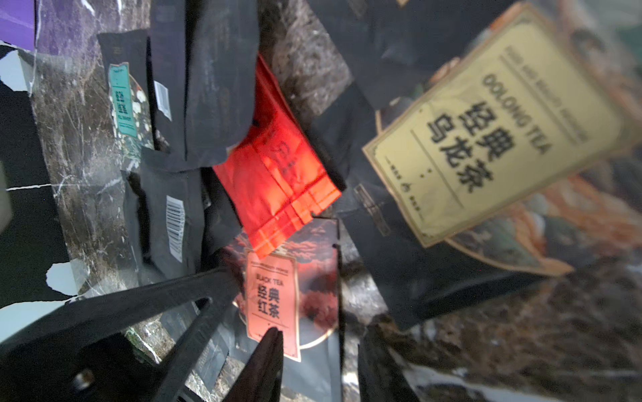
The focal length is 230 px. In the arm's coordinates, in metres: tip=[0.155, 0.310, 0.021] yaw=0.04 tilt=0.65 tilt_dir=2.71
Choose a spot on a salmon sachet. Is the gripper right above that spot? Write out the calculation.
Salmon sachet: pixel (271, 295)
Going straight down, the gripper lands at: (332, 319)
Gap right in the image ≈ -0.038 m
Gap up in the image ≈ -0.001 m
Image right, in the arm's axes = (cos(yaw), sin(yaw)) = (cos(0.04), sin(0.04)) = (0.999, 0.040)
Image up, in the arm's axes = (-sin(yaw), cos(yaw)) = (-0.040, 0.999)
Move = gap right * image right + gap up * image up = -0.038 * (0.999, 0.040) + (-0.001) * (-0.040, 0.999) = (-0.038, -0.003) m
Target = tip + move = (0.155, 0.310) + (-0.038, -0.003) = (0.117, 0.307) m
Length of the move = sqrt((-0.038)^2 + (-0.003)^2) = 0.038 m
Lined up (within 0.02 m)? 0.038 >= 0.02, so no
